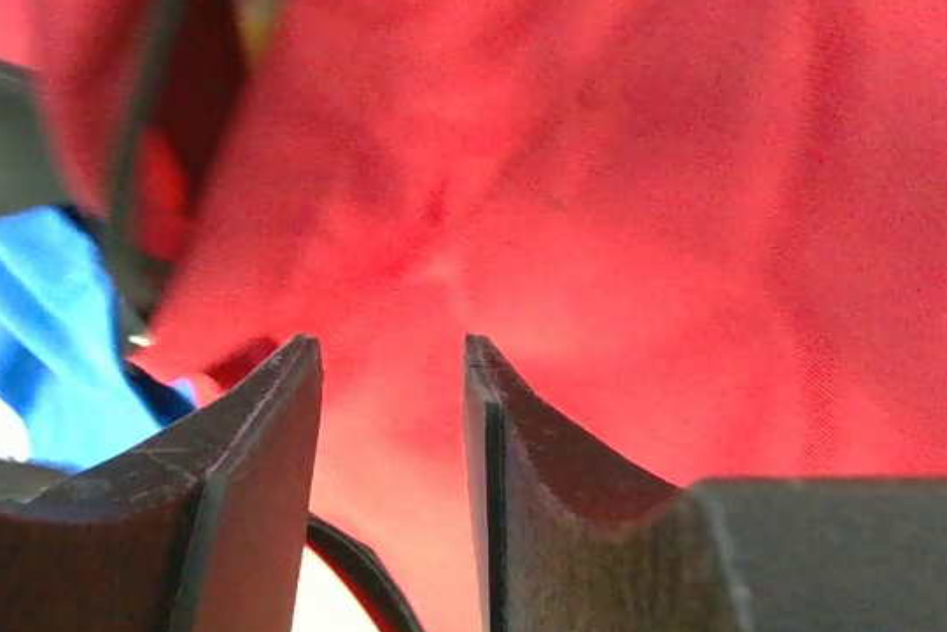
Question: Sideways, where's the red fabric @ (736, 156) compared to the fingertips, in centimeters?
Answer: right by 7.0 cm

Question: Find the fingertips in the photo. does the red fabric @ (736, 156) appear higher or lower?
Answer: higher

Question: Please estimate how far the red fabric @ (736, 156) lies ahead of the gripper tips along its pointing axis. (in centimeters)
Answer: 3.2 cm

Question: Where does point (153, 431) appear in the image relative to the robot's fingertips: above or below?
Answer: below

